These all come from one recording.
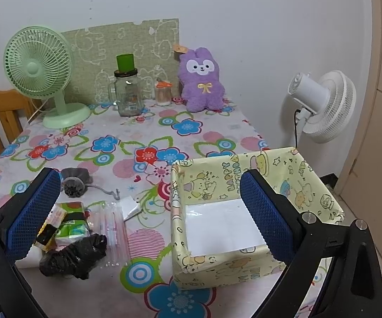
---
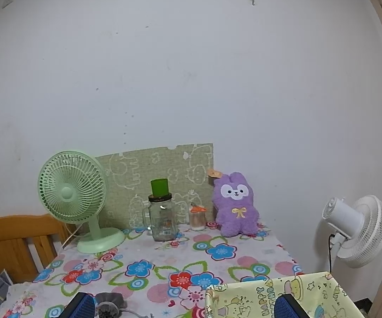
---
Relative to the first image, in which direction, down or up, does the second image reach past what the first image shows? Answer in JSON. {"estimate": "up"}
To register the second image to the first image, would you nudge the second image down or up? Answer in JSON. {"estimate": "up"}
